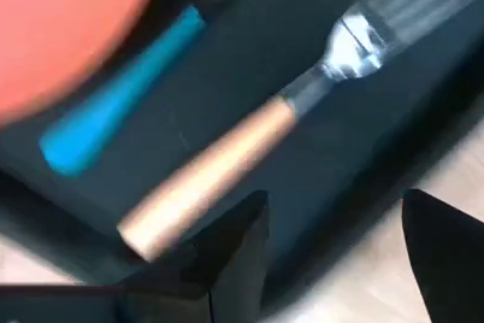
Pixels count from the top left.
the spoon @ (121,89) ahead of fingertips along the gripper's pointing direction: 89 millimetres.
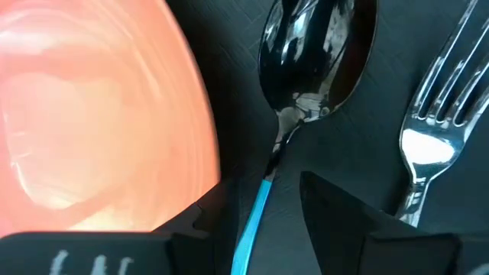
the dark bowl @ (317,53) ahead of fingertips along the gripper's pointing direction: 12 millimetres.
